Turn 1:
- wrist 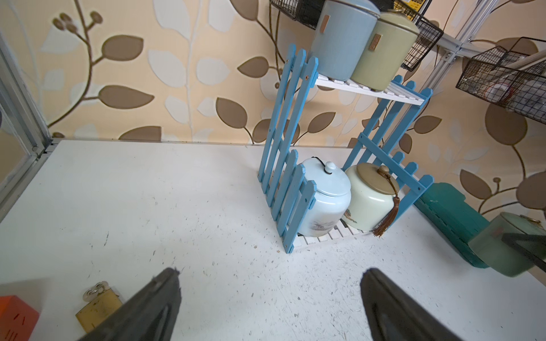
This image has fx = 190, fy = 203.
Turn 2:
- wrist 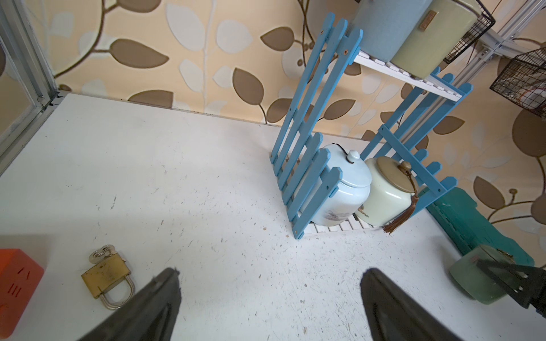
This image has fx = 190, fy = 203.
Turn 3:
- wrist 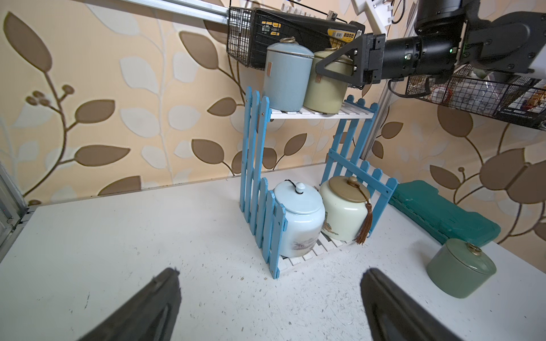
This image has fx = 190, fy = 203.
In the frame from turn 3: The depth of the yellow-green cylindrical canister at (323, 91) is 35 cm.
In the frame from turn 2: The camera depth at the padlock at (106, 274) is 22 cm.
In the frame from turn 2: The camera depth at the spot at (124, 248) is 26 cm.
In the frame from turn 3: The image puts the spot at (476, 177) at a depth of 64 cm.
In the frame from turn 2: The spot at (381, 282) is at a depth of 8 cm.
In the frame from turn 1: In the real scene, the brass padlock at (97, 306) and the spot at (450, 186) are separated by 93 cm, point to point.
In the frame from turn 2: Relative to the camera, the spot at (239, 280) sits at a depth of 28 cm.
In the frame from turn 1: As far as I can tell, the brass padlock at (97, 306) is 23 cm from the camera.
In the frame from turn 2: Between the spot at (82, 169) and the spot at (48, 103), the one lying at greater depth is the spot at (48, 103).
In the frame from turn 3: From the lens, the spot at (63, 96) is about 39 cm away.
